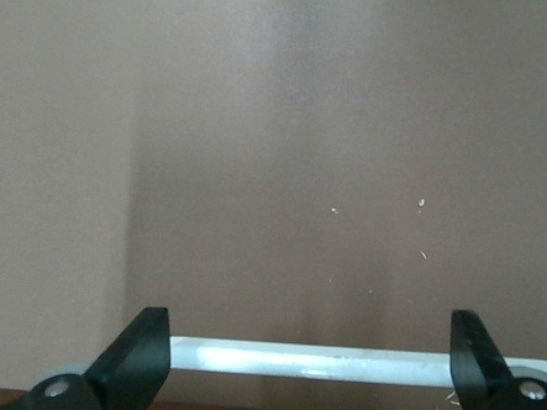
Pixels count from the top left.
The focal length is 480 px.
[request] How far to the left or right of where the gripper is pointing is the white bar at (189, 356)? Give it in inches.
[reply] 1.6 inches left to line up with the white bar at (189, 356).
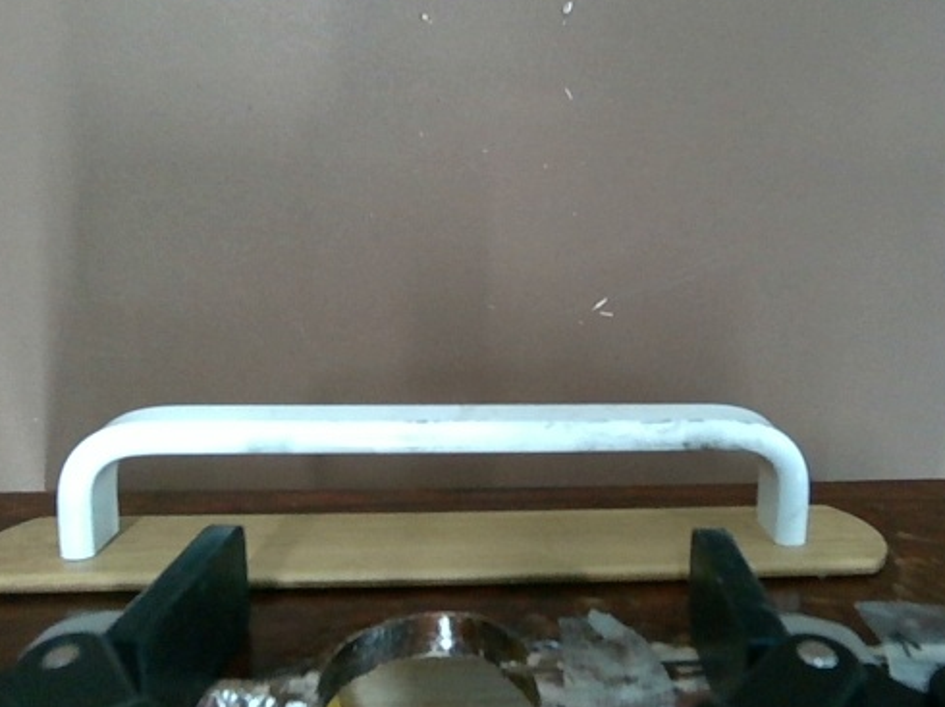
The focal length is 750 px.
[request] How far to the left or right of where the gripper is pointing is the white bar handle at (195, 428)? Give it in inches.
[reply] 2.4 inches left to line up with the white bar handle at (195, 428).
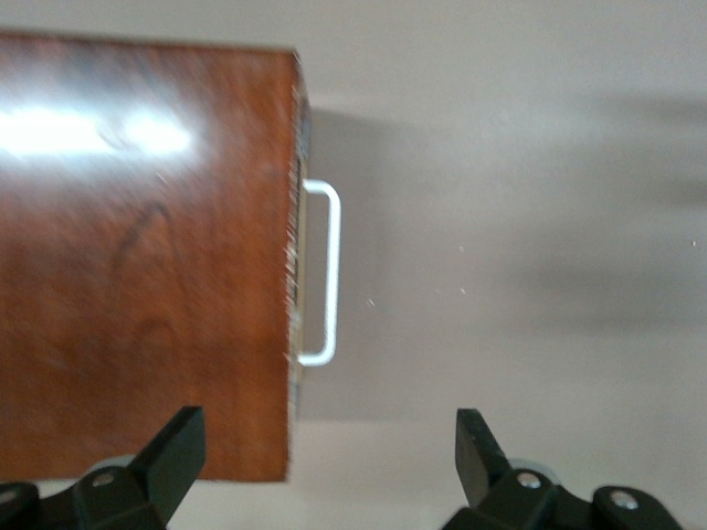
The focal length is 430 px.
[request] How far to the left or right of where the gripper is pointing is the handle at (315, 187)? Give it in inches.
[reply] 1.0 inches left to line up with the handle at (315, 187).
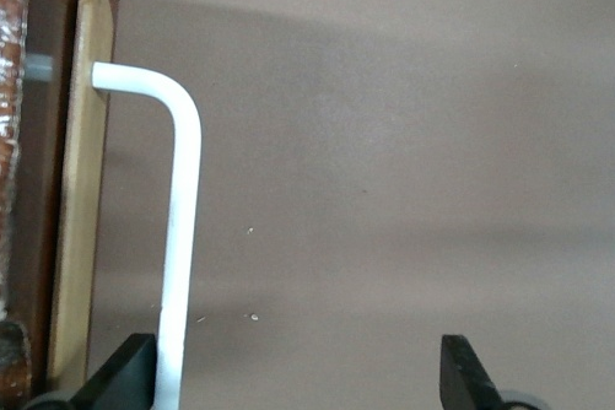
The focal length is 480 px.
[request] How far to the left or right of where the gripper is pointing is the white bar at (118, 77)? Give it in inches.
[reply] 2.0 inches left to line up with the white bar at (118, 77).
